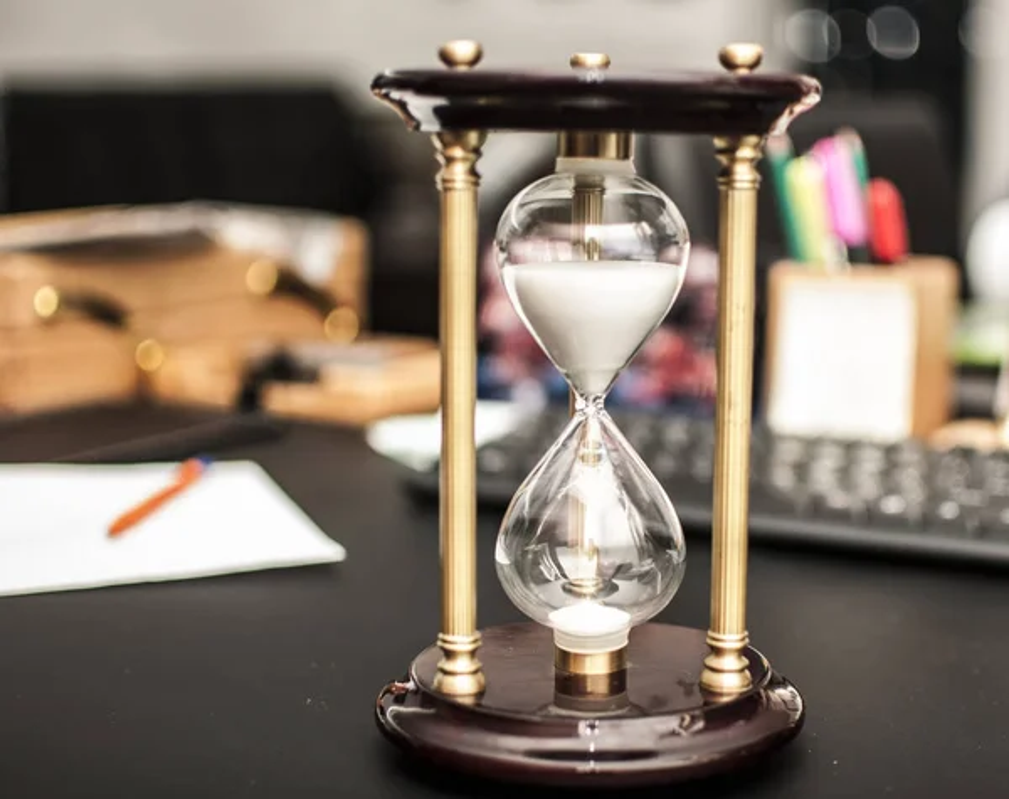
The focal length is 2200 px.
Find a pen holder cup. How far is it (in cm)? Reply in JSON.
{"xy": [861, 349], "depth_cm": 125.4}
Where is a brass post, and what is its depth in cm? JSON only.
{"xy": [459, 396], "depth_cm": 64.5}
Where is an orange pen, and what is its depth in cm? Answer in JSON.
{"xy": [160, 497], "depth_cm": 94.1}
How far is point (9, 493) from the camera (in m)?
0.980
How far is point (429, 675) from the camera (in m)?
0.664
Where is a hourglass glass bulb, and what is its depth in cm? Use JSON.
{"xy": [592, 330], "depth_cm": 63.9}
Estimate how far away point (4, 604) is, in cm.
80.6
